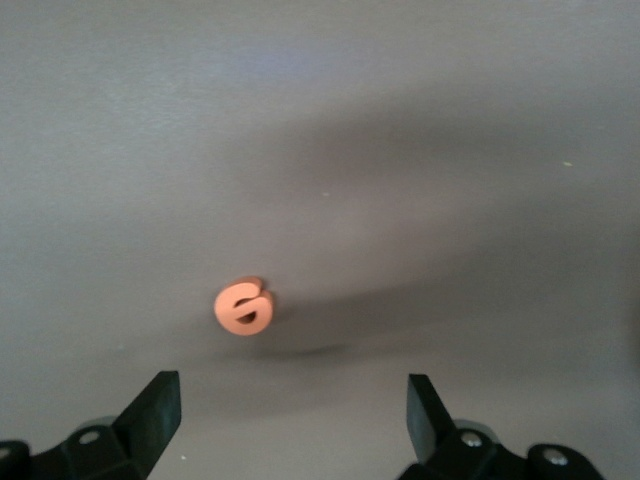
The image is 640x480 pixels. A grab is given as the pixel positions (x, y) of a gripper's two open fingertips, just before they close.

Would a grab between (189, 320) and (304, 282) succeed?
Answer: Yes

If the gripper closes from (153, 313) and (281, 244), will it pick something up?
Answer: No

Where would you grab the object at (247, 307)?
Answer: [[198, 283], [294, 322]]

